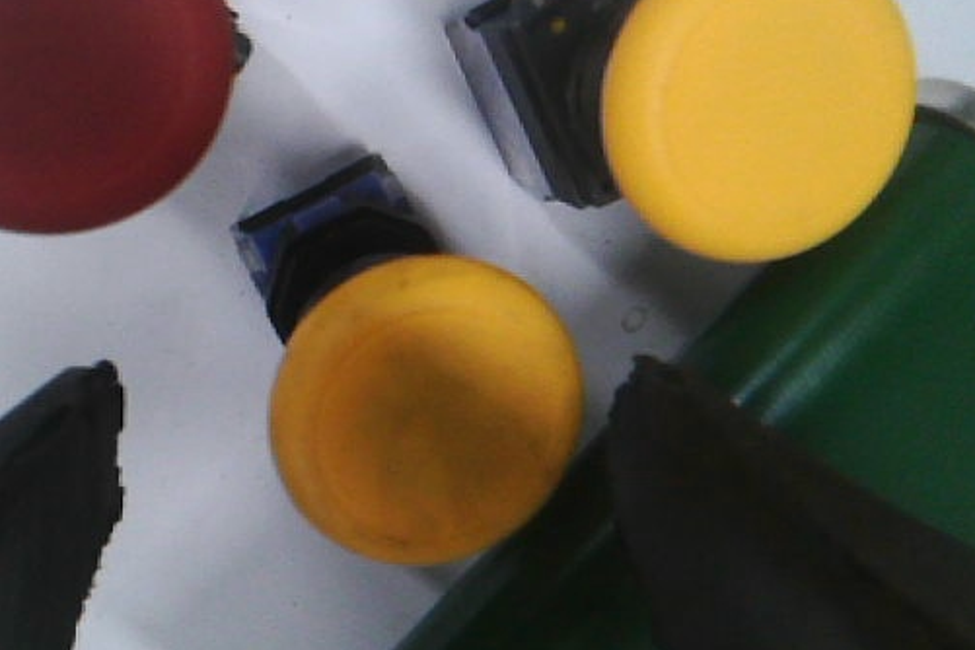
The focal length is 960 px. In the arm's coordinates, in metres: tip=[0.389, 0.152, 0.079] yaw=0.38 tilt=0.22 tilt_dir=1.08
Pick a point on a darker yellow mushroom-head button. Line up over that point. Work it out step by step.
Darker yellow mushroom-head button: at (425, 405)
Where the gripper would land: (369, 486)
Error right in the image ≈ 0.006 m
Error up in the image ≈ 0.012 m
Image right, in the arm's axes = (cos(yaw), sin(yaw)) = (cos(0.38), sin(0.38)) = (0.929, 0.371)
Image up, in the arm's axes = (-sin(yaw), cos(yaw)) = (-0.371, 0.929)
Move = error right * image right + error up * image up = 0.006 * (0.929, 0.371) + 0.012 * (-0.371, 0.929) = (0.001, 0.013) m
Target = tip + move = (0.389, 0.152) + (0.001, 0.013) = (0.390, 0.165) m
Length of the move = sqrt(0.001^2 + 0.013^2) = 0.013 m
Lined up before moving (within 0.02 m)? 0.013 < 0.02, so yes
